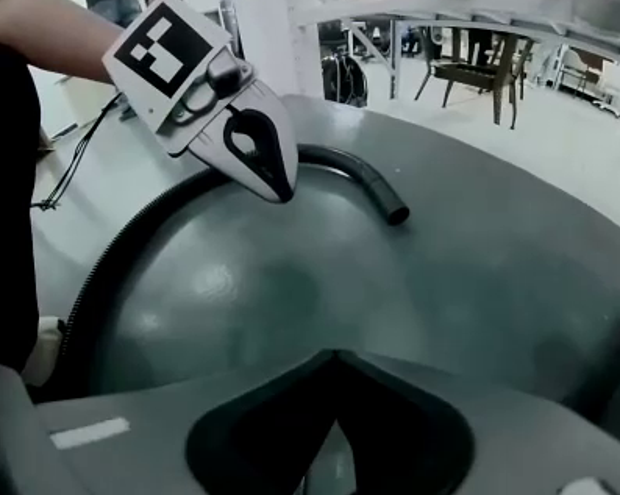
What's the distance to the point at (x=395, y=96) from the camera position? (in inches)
about 42.5 in
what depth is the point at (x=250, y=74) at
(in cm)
about 16.9 cm
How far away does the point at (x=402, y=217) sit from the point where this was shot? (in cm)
about 29.1 cm
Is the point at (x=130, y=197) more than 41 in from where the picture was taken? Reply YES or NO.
NO
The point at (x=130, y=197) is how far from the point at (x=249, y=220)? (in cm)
about 37.8 cm
